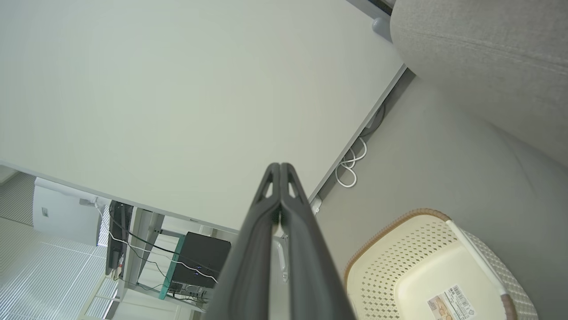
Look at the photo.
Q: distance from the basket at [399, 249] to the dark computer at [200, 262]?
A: 179.5 cm
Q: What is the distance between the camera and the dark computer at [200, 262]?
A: 182.2 cm
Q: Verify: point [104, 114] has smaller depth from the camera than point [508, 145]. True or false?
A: False
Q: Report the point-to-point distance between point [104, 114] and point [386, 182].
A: 93.4 cm
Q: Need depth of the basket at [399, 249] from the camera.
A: 46.6 cm
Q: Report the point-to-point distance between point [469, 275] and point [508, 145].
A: 27.4 cm
